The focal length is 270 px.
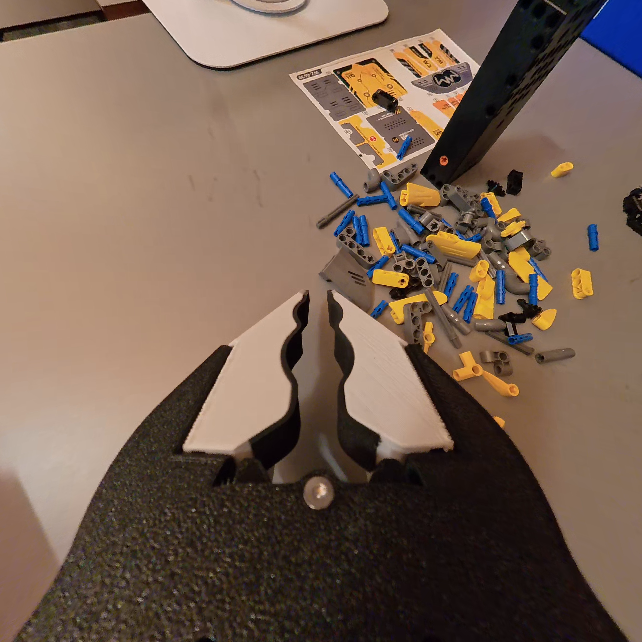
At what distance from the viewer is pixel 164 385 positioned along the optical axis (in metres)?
0.148

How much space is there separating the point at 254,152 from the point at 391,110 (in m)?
0.134

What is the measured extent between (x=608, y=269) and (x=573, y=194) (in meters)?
0.074

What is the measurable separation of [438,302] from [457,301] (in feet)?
0.072

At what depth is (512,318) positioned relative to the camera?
0.180m

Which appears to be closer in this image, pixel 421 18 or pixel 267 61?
pixel 267 61

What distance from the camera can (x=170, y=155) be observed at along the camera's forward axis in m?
0.198

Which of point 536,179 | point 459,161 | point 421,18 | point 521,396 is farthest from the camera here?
point 421,18

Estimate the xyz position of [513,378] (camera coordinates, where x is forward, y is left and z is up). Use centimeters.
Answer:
(17.5, -12.5, -3.8)

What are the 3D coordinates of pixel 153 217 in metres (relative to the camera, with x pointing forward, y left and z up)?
(0.181, 0.112, 0.070)

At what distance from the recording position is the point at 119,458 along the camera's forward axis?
6.1 centimetres

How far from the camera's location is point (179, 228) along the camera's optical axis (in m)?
0.180

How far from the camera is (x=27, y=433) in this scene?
0.133 m

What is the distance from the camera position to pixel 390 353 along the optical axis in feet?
0.302

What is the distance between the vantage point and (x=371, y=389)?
0.259 ft

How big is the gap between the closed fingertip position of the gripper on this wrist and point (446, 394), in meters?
0.091

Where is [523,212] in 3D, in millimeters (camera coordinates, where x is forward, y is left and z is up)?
(223, -168, 90)

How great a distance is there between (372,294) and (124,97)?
0.808 ft

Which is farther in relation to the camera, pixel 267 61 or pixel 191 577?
pixel 267 61

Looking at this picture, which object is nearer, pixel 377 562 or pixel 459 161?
pixel 377 562

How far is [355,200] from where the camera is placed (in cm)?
20.2

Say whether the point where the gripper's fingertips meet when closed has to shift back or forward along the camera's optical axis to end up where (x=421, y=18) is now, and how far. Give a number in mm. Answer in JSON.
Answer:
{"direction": "forward", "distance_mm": 145}

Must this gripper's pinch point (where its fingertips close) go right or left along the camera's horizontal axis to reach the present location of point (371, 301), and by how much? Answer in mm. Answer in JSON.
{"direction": "right", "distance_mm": 34}

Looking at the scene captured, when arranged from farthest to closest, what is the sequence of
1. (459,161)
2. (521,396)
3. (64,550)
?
(459,161), (521,396), (64,550)

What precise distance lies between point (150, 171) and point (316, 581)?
0.242 m

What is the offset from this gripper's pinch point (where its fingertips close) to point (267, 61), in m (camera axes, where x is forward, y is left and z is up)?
(0.092, 0.049, 0.222)

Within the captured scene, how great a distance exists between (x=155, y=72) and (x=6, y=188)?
0.145 meters
